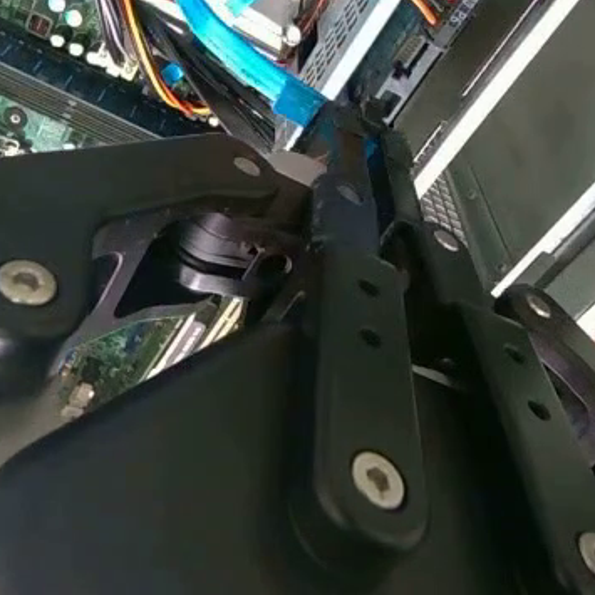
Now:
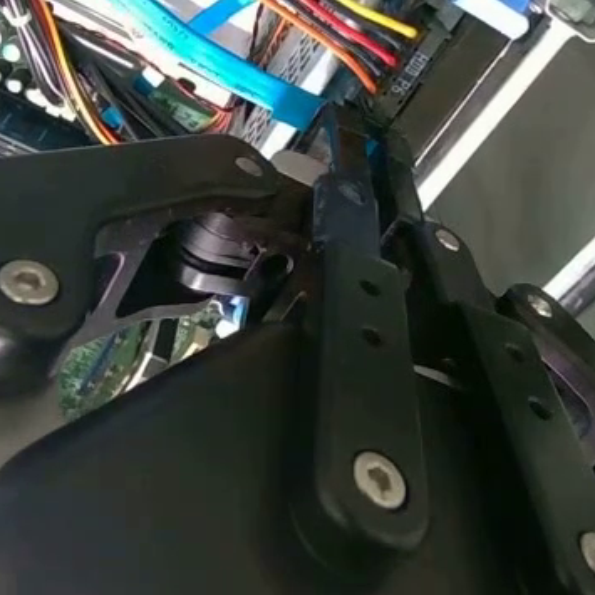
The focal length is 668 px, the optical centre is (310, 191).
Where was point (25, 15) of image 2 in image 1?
out of view
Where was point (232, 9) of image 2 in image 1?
out of view
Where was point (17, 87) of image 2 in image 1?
[78, 51]
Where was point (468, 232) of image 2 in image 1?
[500, 176]
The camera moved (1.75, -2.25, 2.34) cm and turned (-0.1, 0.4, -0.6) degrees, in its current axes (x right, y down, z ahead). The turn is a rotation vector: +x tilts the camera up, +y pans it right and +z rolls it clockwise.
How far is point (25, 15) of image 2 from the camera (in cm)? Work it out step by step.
In image 1: out of view, so can't triangulate
Estimated depth: about 22.7 cm
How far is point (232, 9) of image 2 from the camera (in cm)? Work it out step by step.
In image 1: out of view, so can't triangulate
Estimated depth: about 23.4 cm
